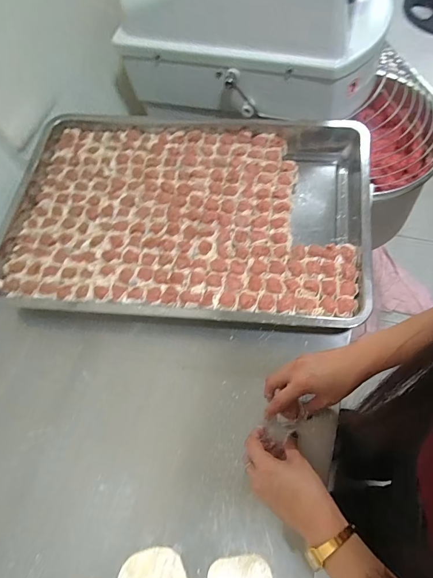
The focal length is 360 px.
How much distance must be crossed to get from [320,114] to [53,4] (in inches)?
22.98

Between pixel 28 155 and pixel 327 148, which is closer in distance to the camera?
pixel 327 148

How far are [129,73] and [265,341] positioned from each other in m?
0.662

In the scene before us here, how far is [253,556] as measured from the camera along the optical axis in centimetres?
41.2

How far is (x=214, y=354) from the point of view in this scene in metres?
0.536

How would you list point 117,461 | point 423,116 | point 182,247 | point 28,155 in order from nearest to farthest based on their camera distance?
1. point 117,461
2. point 182,247
3. point 28,155
4. point 423,116

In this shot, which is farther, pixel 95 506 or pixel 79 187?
pixel 79 187

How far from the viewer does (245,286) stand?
54.1cm

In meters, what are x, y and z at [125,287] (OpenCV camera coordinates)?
(-0.131, 0.002, 0.580)

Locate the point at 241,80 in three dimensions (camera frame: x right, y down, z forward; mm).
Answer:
(59, -408, 748)

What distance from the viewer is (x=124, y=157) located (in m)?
0.706

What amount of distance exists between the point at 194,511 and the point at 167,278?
32.5 centimetres

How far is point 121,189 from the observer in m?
0.671

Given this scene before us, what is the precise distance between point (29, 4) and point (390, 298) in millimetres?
1314

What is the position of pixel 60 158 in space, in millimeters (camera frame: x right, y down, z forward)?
(-272, -231, 730)

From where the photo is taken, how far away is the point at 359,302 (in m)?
0.497

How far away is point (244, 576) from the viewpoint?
0.406 meters

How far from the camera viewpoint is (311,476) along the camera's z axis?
37.6cm

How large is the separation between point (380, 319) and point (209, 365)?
99.6 cm

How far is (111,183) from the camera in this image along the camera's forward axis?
2.232ft

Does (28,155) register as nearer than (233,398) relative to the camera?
No

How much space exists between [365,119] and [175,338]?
0.629 meters

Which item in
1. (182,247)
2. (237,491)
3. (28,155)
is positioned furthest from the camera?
(28,155)
